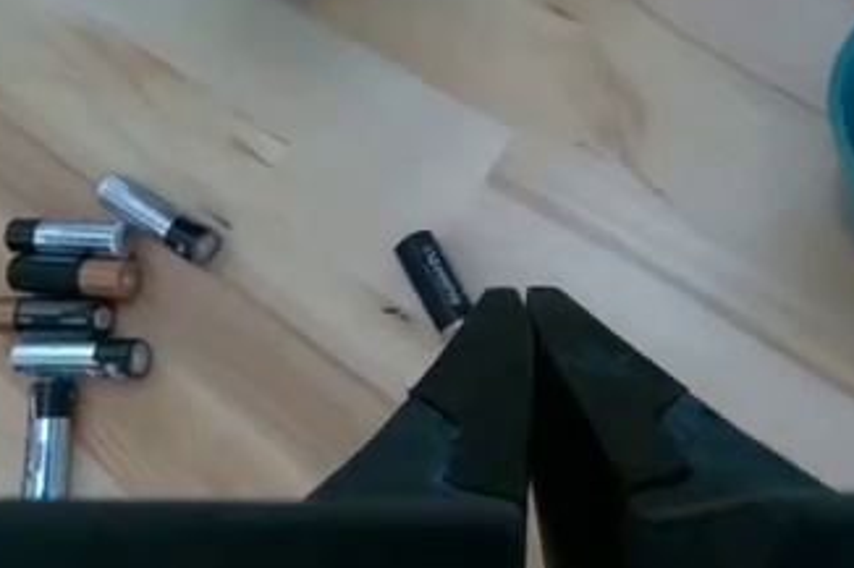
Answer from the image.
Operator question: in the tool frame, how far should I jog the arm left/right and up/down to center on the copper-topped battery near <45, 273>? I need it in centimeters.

15 cm left, 8 cm down

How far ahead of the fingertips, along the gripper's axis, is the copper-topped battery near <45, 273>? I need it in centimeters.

approximately 18 cm

